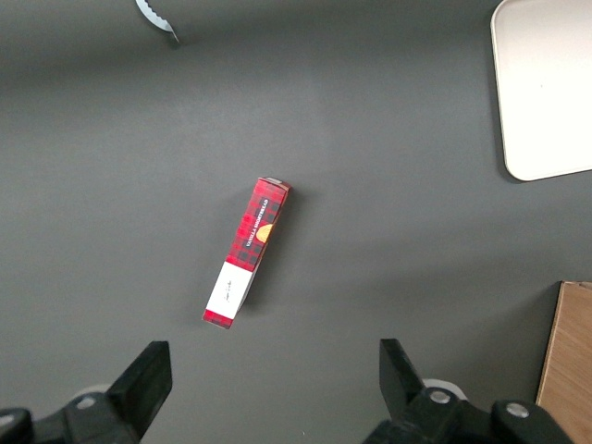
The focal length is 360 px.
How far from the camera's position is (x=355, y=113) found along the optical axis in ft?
1.739

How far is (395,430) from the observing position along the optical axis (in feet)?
0.277

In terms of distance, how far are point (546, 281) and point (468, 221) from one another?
0.160 meters

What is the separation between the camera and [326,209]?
21.75 inches

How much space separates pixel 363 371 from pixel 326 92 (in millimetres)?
449

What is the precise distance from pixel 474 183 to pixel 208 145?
408 millimetres

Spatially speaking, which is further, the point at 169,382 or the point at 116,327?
the point at 116,327

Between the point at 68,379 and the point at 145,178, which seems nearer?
the point at 145,178

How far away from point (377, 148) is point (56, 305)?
0.574 m

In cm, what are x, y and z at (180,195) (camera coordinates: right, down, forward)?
(-18.2, -4.8, 55.4)

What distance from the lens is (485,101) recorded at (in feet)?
1.720

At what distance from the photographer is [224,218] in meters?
0.558

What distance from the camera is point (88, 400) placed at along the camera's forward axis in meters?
0.099

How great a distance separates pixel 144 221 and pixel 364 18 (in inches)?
17.55

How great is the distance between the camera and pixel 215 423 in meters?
0.618

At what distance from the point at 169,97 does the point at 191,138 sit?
66mm

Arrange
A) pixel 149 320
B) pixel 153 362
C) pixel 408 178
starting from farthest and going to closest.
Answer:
pixel 149 320 → pixel 408 178 → pixel 153 362

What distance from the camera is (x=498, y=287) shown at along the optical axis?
0.565 metres

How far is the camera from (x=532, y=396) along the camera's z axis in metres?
0.612

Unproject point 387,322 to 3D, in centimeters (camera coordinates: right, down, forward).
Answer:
(14.3, 15.5, 58.0)

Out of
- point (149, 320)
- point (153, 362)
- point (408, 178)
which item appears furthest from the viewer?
point (149, 320)

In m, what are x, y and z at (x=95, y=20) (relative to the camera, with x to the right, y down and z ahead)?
(-0.293, -0.298, 0.515)

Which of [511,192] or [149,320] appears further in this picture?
[149,320]
